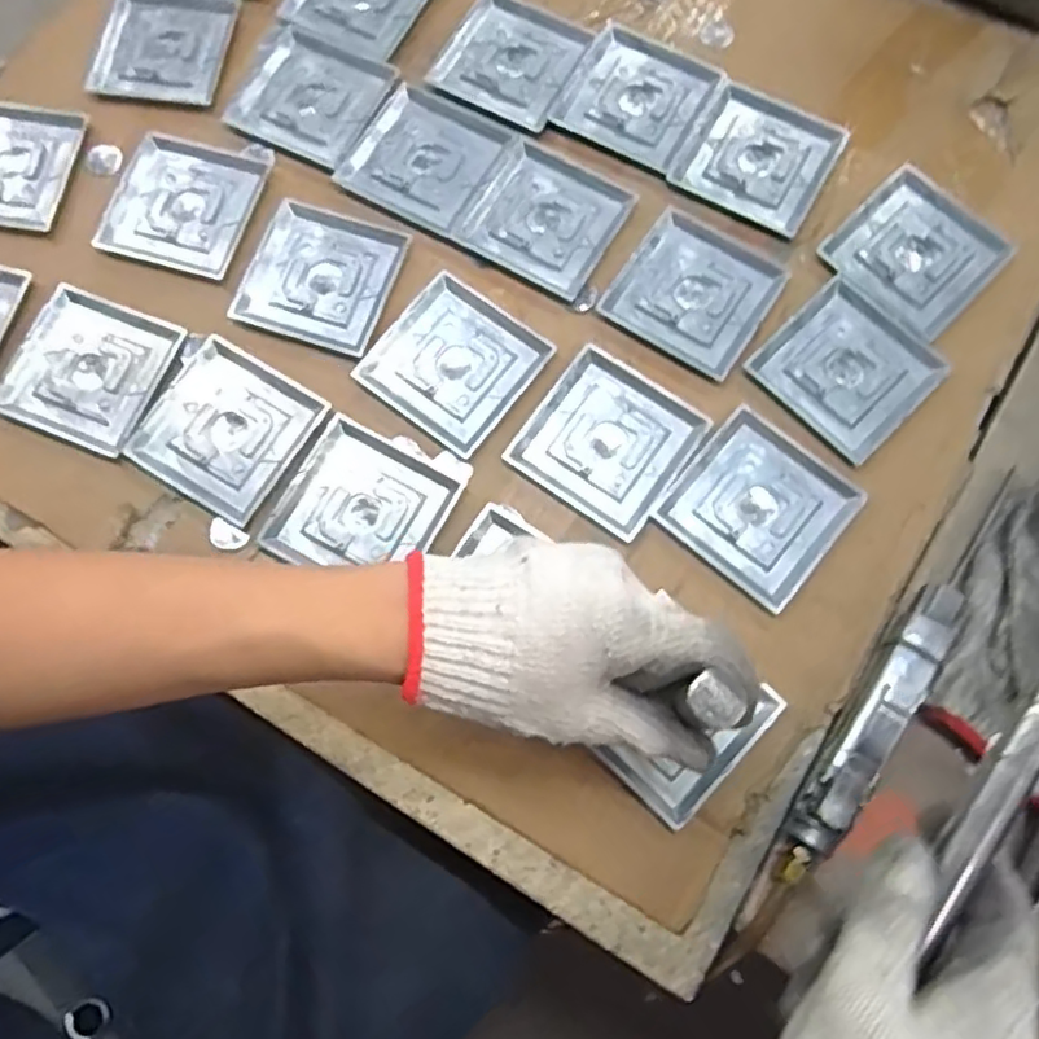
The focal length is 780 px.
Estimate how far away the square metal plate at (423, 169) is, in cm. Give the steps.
Edge pixels: (367, 129), (482, 189)
Real span ≈ 8.6 cm
Apparent span = √((482 − 367)² + (189 − 129)²) = 130 px
Depth = focal length × real span / apparent span = 780 × 8.6 / 130 = 51.6 cm
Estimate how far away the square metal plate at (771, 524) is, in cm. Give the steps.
Edge pixels: (693, 460), (823, 559)
Real span ≈ 9.4 cm
Apparent span = √((823 − 693)² + (559 − 460)²) = 163 px
Depth = focal length × real span / apparent span = 780 × 9.4 / 163 = 45.0 cm
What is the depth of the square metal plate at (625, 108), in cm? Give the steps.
Edge pixels: (574, 72), (692, 126)
Real span ≈ 8.7 cm
Apparent span = √((692 − 574)² + (126 − 72)²) = 130 px
Depth = focal length × real span / apparent span = 780 × 8.7 / 130 = 52.2 cm
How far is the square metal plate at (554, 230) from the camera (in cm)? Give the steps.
Edge pixels: (485, 187), (605, 252)
Real span ≈ 8.7 cm
Apparent span = √((605 − 485)² + (252 − 187)²) = 136 px
Depth = focal length × real span / apparent span = 780 × 8.7 / 136 = 49.9 cm
